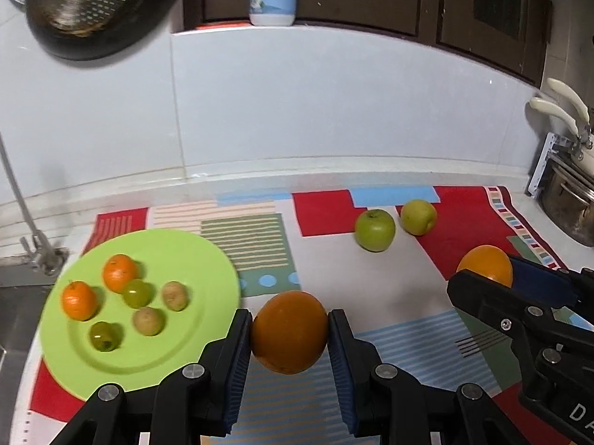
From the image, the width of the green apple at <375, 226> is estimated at 2 inches.
